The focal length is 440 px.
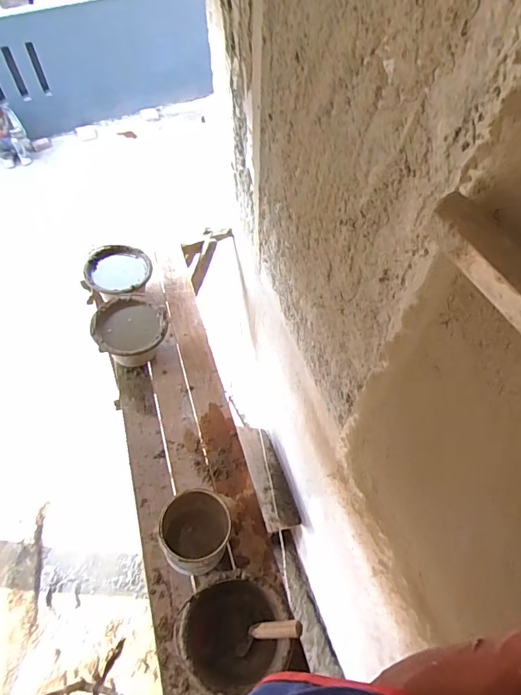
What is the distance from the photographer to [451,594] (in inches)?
38.46

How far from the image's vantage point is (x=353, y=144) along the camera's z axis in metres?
0.88

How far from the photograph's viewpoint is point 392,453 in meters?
1.10

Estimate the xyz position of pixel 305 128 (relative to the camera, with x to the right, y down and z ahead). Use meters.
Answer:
(0.108, -0.532, 1.075)

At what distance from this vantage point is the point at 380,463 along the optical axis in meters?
1.18

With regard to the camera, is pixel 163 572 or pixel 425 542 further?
pixel 163 572

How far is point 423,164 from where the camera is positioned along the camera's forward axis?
69.2cm

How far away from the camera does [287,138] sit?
1.18 metres

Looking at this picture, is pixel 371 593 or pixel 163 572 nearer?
pixel 163 572

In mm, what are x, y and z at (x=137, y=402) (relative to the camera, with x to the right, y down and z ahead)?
(-414, 185, 1491)

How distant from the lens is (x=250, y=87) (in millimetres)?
1360

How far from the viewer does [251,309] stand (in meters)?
2.25

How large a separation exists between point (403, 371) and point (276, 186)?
0.75m

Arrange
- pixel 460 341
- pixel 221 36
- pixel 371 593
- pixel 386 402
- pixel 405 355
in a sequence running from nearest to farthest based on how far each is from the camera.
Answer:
pixel 460 341, pixel 405 355, pixel 386 402, pixel 221 36, pixel 371 593

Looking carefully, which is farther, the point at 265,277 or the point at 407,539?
the point at 265,277

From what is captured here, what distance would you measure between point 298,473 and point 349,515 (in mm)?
604

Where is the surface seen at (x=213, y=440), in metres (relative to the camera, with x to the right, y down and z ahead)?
(-0.152, 0.302, 1.431)

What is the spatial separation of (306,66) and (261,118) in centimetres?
33.7

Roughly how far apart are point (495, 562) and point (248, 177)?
4.654ft

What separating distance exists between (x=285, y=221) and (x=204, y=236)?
78.2cm

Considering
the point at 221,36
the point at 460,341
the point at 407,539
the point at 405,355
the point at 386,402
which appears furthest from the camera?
the point at 221,36

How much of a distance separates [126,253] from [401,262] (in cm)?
121.3

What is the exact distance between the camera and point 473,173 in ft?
1.90
